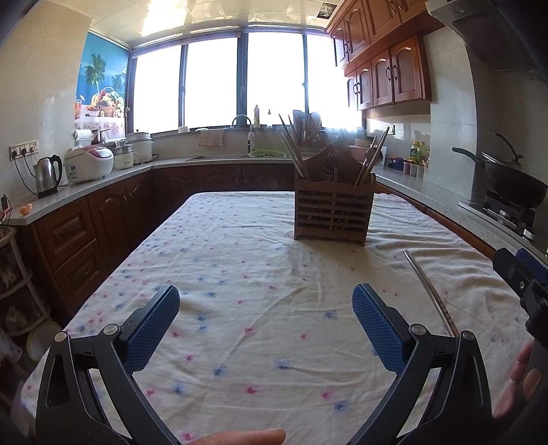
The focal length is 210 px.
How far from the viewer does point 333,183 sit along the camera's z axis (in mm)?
350

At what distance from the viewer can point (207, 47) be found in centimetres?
164.8

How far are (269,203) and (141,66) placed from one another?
2539mm

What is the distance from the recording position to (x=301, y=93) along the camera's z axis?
1.871m

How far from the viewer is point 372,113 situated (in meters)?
1.614

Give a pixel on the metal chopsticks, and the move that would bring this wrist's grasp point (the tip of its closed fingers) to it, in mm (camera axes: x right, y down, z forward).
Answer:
(432,293), offset (246, 66, 93)

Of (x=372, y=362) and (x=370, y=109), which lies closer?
(x=372, y=362)

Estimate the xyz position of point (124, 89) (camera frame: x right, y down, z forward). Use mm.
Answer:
(-1583, -1535, 1642)

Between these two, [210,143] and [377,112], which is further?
[210,143]

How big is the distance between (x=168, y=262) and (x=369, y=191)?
0.365 m

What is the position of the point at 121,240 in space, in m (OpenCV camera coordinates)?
(-0.872, 0.098, 1.084)

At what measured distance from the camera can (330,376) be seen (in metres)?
0.146

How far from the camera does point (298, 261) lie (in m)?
0.330

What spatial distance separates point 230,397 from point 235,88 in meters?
2.342

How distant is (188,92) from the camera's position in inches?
73.29

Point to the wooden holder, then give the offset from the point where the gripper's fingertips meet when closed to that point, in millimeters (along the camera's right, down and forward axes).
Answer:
(332, 212), offset (124, -57, 240)

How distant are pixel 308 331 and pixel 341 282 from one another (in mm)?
104

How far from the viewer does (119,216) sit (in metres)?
1.061

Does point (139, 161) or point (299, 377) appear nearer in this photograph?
point (299, 377)

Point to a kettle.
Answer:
[48,175]
